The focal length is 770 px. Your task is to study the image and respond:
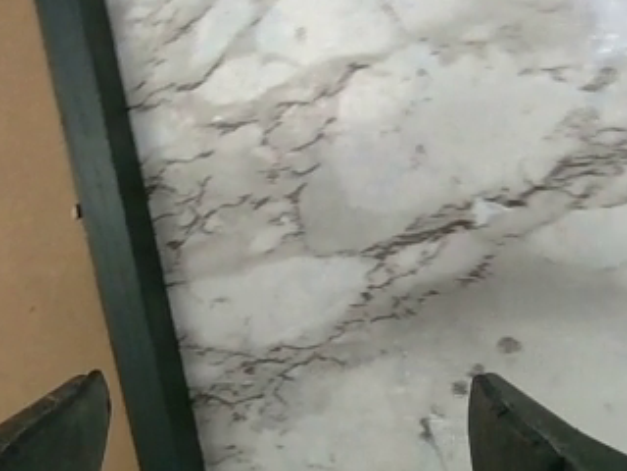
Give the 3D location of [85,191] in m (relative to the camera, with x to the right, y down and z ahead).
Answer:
(-0.067, -0.013, 0.228)

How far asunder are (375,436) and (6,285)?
131mm

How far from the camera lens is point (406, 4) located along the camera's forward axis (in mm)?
205

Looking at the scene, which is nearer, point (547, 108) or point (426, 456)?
point (547, 108)

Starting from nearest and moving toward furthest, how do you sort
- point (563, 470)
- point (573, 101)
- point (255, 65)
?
1. point (563, 470)
2. point (573, 101)
3. point (255, 65)

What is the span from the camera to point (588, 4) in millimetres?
192

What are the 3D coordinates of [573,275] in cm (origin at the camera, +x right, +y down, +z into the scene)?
(6.9, 1.1, 20.2)

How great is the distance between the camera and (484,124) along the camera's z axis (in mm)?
203

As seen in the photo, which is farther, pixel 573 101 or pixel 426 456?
pixel 426 456

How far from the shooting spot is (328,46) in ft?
0.698

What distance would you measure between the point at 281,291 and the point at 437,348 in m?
0.049

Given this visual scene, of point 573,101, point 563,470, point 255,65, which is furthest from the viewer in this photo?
point 255,65

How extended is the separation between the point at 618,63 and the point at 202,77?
11.2 centimetres

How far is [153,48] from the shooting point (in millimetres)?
228

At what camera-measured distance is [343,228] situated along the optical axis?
0.719ft

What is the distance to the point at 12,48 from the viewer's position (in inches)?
9.49

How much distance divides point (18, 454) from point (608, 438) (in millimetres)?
160

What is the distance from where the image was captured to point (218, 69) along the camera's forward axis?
224mm

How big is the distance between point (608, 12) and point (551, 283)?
0.069 metres

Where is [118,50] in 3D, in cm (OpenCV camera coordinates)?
(-5.8, -5.4, 23.2)

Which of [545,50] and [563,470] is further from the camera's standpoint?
[545,50]

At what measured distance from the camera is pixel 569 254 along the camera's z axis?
0.201 metres

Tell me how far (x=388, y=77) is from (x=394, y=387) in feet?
0.286
